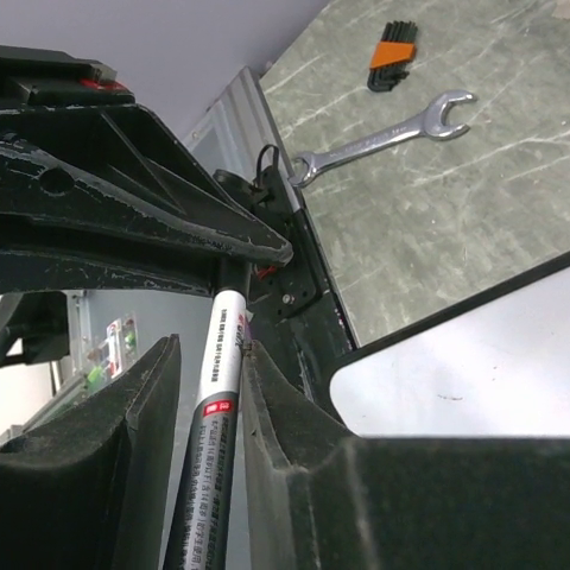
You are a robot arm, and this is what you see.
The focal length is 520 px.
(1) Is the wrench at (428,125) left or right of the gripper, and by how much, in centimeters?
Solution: 19.6 centimeters to the right
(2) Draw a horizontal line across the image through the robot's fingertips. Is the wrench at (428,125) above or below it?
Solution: above
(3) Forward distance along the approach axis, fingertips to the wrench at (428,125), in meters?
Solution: 0.354 meters
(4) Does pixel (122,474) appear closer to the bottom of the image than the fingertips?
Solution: yes
